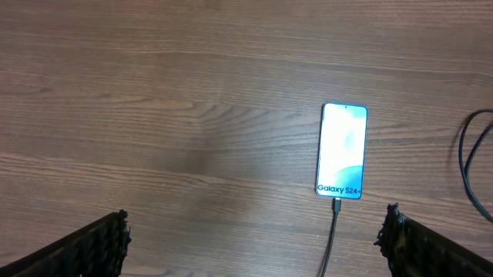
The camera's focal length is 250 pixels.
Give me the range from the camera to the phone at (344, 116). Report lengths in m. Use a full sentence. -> From where the picture was taken, the phone at (344, 116) is about 0.422 meters away.
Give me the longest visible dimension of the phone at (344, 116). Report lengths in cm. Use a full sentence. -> Lengthwise, the phone at (344, 116) comes in at around 15.6 centimeters.
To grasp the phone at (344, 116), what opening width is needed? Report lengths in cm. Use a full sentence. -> The real-world width of the phone at (344, 116) is close to 7.4 centimeters.
